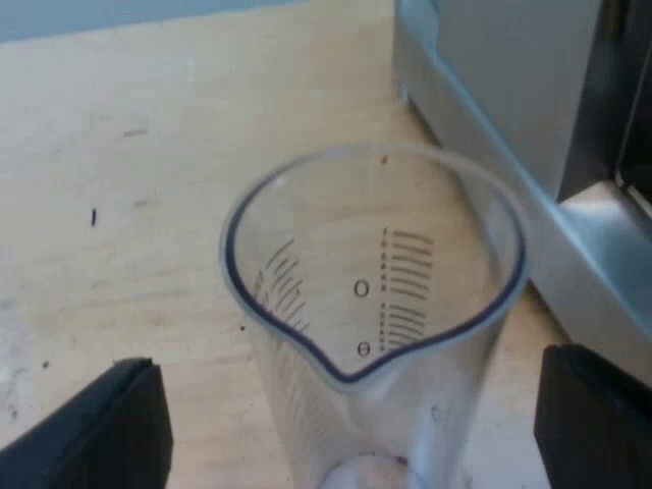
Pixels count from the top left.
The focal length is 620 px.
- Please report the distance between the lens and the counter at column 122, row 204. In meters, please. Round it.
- ~0.29 meters
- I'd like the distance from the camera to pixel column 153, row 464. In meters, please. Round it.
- ~0.11 meters
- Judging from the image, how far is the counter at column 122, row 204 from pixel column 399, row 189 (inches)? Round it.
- ~8 inches
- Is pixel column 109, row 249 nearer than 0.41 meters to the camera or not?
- yes
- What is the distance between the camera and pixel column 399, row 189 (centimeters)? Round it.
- ~12 centimeters
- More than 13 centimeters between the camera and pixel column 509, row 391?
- yes
